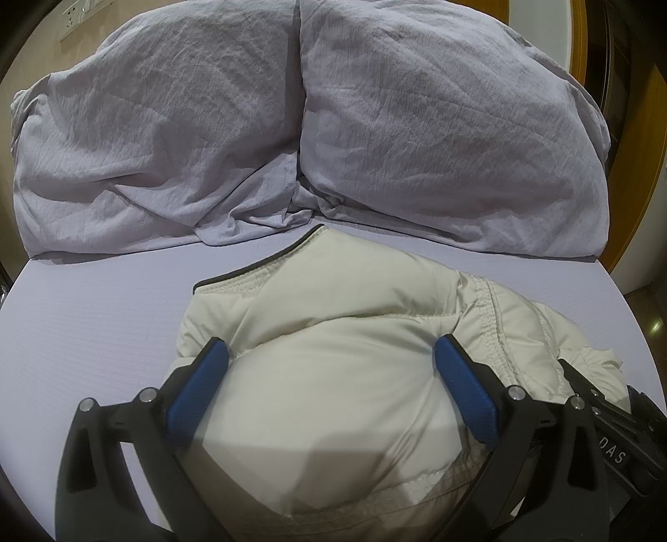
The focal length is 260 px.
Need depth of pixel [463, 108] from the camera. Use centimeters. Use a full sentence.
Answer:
The distance between the lens and pixel [463, 108] is 19.3 centimeters.
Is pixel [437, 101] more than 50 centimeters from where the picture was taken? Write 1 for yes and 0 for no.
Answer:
0
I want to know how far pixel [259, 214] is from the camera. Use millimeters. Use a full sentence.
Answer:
Seen from the camera, pixel [259, 214] lies at a depth of 296 millimeters.
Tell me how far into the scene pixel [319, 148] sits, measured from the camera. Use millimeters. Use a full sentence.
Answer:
The z-distance from the camera to pixel [319, 148] is 265 millimeters.
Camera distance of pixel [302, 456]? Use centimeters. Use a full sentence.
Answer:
The estimated depth of pixel [302, 456] from the camera is 7.9 centimeters.
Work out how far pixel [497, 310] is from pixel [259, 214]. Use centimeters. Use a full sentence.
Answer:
The distance of pixel [497, 310] from pixel [259, 214] is about 26.8 centimeters.
